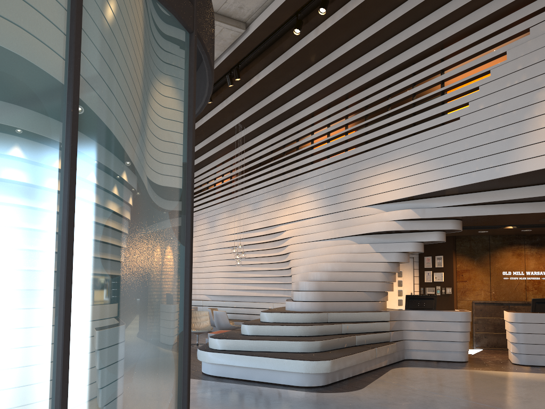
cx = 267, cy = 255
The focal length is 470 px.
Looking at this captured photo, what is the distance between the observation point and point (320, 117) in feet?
34.1

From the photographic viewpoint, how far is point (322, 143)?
34.1 feet

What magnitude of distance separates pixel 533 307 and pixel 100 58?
9055 millimetres

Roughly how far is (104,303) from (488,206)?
24.5 feet

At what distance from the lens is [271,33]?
29.0ft

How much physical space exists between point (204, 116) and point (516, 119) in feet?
27.3

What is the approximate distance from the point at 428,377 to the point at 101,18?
6671 millimetres

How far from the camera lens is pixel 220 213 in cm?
1460

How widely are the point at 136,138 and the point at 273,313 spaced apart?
625 cm

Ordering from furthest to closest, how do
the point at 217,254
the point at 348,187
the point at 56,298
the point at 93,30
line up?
the point at 217,254 → the point at 348,187 → the point at 93,30 → the point at 56,298

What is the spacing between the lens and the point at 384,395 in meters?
5.73

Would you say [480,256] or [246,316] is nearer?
[480,256]

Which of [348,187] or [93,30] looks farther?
[348,187]

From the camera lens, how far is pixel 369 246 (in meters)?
8.82

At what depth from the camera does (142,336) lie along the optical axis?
1.66m

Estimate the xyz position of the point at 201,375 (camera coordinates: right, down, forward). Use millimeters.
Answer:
(-971, 1796, 7002)

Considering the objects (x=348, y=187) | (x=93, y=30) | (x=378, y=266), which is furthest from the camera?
(x=348, y=187)

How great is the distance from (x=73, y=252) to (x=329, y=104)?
941 cm

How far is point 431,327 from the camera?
861cm

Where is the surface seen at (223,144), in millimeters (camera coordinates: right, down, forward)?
(-1287, -3252, 13791)

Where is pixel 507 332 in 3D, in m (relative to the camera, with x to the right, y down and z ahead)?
(4.48, 1.44, 8.75)

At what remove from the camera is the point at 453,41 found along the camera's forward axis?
7.45m

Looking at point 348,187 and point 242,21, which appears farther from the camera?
point 348,187
